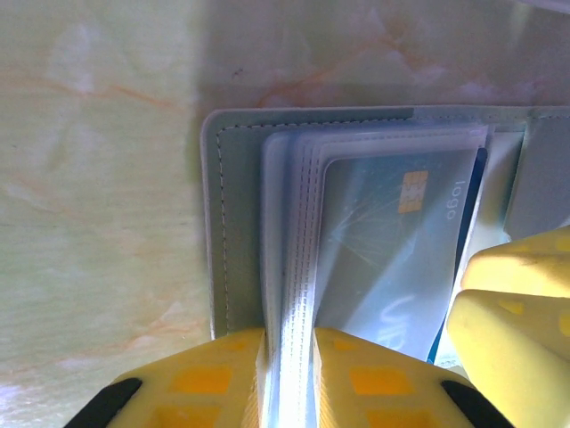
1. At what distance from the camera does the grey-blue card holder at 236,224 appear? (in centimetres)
Somewhere near 8.5 centimeters.
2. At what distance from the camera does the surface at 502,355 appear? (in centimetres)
Somewhere near 7.7 centimeters.
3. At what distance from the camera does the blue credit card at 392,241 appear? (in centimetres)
Somewhere near 9.3 centimeters.
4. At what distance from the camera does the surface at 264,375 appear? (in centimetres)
Somewhere near 9.3 centimeters.
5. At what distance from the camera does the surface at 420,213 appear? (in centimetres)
Somewhere near 9.4 centimeters.
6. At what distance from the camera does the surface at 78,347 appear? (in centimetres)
Somewhere near 8.1 centimeters.
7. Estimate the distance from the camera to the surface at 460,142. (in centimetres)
It's about 9.2 centimeters away.
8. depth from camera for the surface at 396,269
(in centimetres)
It's about 9.8 centimeters away.
